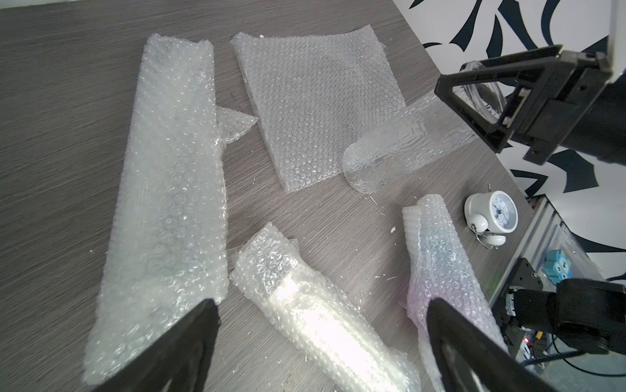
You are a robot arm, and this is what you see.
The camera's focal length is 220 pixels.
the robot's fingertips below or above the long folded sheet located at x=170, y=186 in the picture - Below.
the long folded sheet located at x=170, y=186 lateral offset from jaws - Left 0.134 m.
